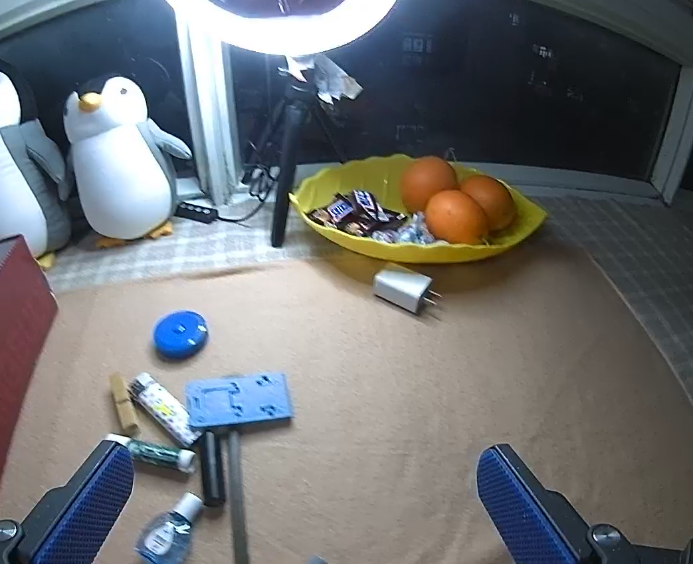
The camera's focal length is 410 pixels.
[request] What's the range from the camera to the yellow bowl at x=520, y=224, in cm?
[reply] 47.7 cm
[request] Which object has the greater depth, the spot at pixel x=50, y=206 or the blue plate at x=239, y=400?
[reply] the spot at pixel x=50, y=206
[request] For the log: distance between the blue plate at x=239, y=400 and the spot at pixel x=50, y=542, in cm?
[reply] 23.6 cm
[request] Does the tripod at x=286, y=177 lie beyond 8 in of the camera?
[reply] yes
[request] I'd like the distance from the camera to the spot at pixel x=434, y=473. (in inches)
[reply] 10.4 in
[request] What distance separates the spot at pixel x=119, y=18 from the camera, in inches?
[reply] 15.3 in
